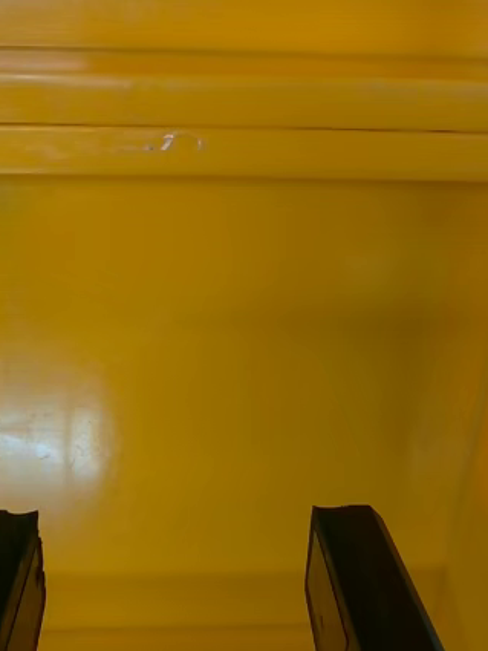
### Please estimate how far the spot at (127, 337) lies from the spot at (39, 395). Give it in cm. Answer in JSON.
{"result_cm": 5.2}

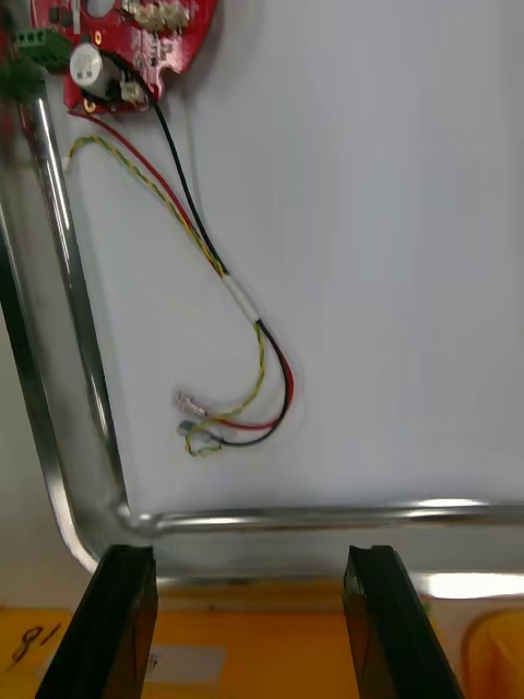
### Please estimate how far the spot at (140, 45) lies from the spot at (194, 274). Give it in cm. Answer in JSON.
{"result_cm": 9.3}

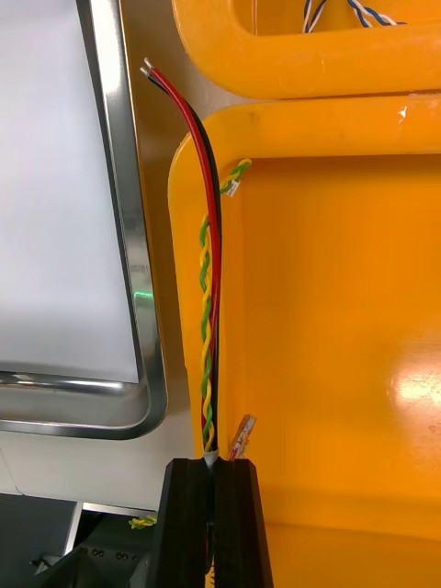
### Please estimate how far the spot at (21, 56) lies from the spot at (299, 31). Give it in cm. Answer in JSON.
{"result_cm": 12.3}

